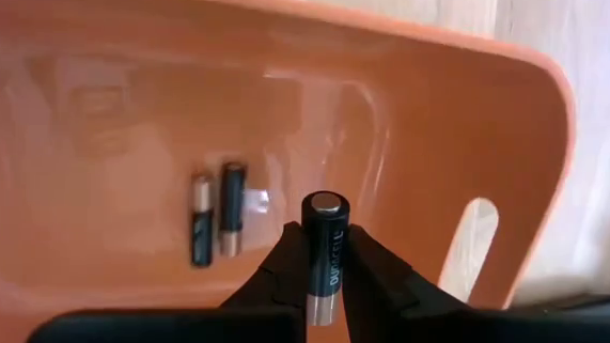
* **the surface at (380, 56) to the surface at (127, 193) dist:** 121 millimeters.
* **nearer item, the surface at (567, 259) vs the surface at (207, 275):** The surface at (207, 275).
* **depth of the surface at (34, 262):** 139 millimeters.
